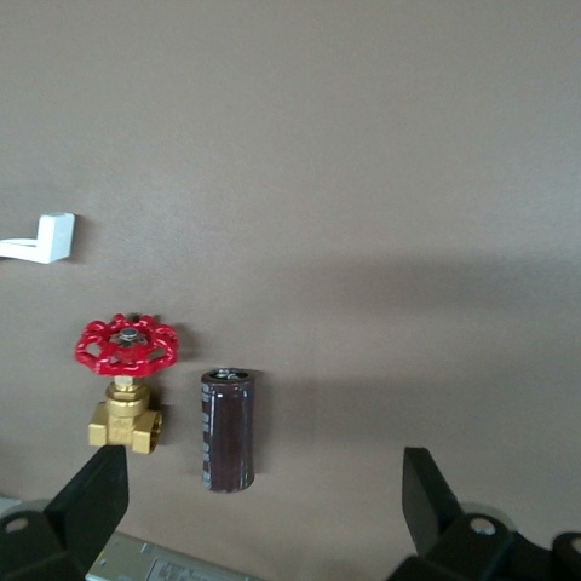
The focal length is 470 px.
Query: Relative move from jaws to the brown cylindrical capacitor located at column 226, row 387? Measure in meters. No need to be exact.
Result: Left 0.03 metres, then up 0.01 metres, then forward 0.08 metres
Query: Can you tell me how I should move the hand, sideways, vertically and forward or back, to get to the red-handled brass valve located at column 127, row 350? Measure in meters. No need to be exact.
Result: Left 0.07 metres, then up 0.03 metres, then forward 0.07 metres
